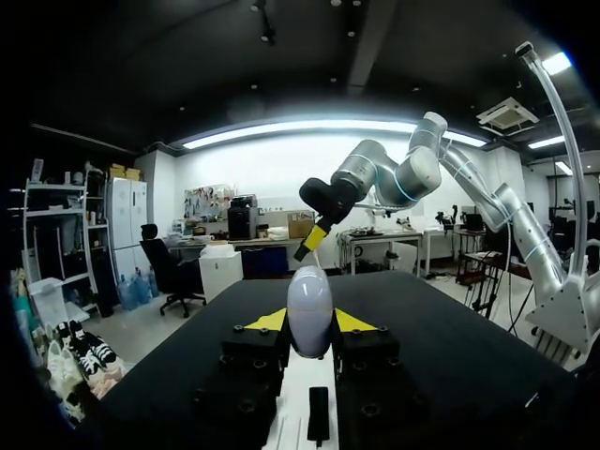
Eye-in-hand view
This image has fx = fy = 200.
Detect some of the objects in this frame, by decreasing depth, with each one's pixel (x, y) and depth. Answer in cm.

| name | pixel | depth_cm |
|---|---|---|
| black coffee machine | [243, 210] | 269.7 |
| cardboard box | [300, 223] | 256.6 |
| white desk | [408, 236] | 229.7 |
| blue water bottle | [155, 292] | 222.2 |
| black office chair | [182, 280] | 191.6 |

